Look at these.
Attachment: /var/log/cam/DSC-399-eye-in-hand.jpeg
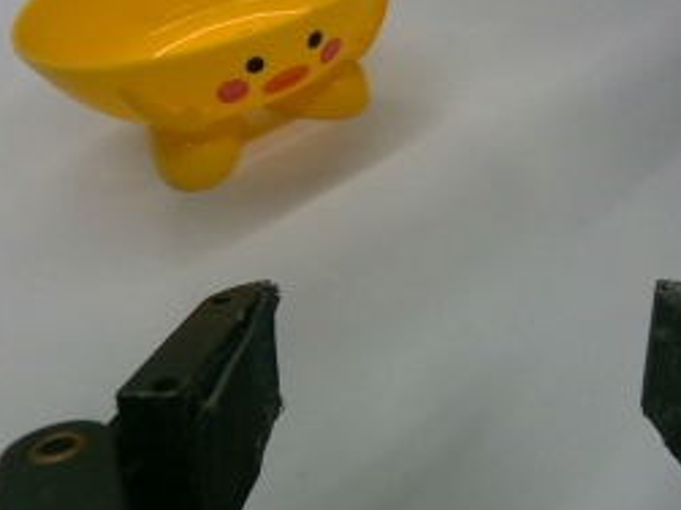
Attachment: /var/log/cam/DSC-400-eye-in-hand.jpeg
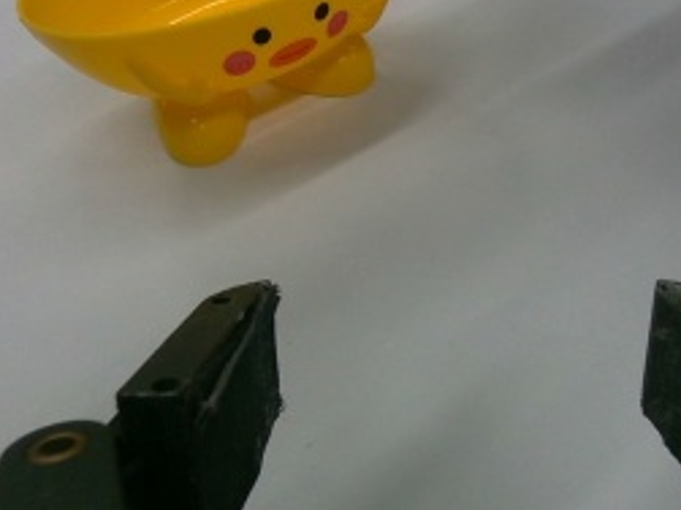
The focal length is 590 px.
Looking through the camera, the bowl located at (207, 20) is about 6.8 inches away.
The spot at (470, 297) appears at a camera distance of 7.2 inches.
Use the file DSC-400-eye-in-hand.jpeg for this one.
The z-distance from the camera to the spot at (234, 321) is 3.4 inches.
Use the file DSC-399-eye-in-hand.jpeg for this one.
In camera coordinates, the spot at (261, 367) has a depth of 3.5 inches.
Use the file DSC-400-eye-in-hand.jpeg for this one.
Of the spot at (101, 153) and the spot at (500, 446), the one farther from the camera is the spot at (101, 153).
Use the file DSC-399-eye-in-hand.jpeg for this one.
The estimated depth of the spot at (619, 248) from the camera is 7.8 inches.
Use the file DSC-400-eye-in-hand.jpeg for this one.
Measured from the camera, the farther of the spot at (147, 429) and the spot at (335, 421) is the spot at (335, 421).
